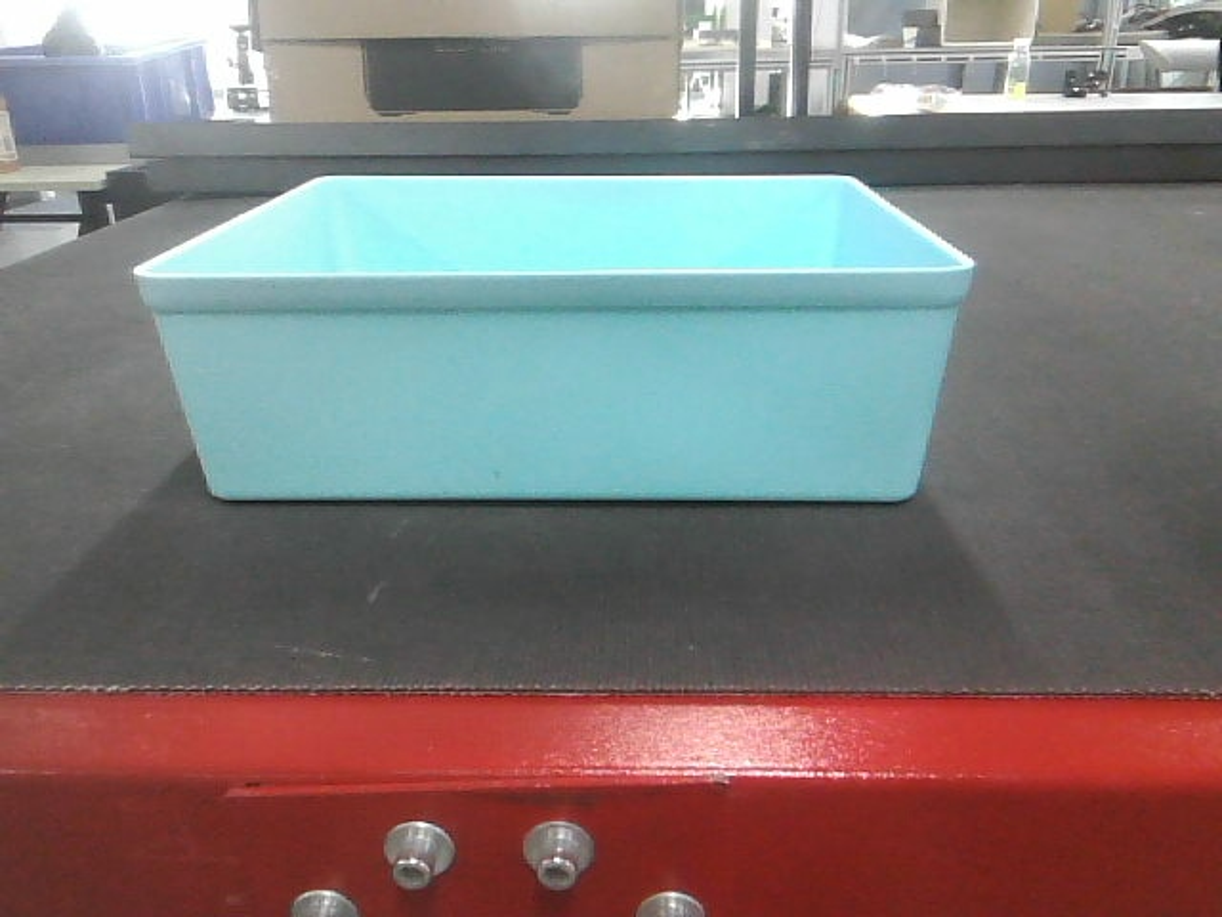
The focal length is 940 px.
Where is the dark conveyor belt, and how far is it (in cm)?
(1062, 518), 38.2 cm
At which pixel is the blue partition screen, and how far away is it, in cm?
(48, 98), 182.9 cm
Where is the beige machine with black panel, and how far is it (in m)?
(323, 60), 1.095 m
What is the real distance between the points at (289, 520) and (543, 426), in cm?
11.3
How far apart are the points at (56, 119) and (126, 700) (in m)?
1.953
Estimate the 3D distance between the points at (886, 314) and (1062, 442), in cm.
15.5
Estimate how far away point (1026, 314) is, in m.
0.642
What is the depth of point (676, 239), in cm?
57.2
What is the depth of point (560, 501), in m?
0.394
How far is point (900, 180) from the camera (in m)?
1.078
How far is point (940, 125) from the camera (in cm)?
106.5
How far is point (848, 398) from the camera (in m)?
0.367
